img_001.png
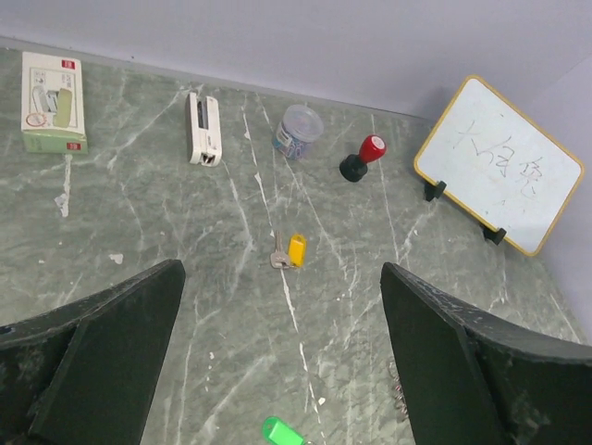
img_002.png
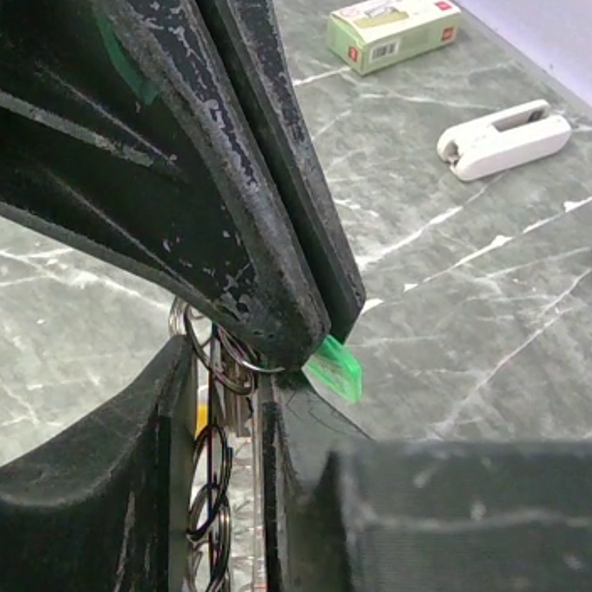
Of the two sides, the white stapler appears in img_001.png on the left.
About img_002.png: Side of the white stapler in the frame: right.
